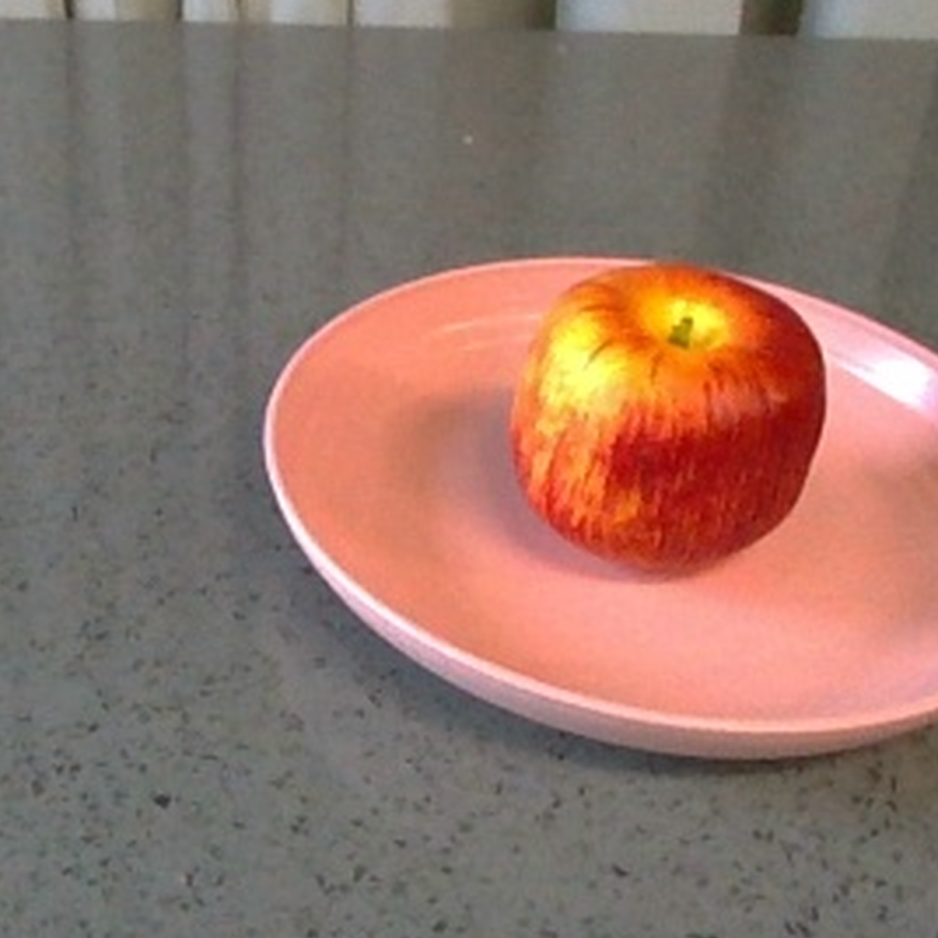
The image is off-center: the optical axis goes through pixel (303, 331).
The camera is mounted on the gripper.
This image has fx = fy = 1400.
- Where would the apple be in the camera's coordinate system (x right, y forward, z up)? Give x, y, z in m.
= [0.079, 0.303, -0.019]
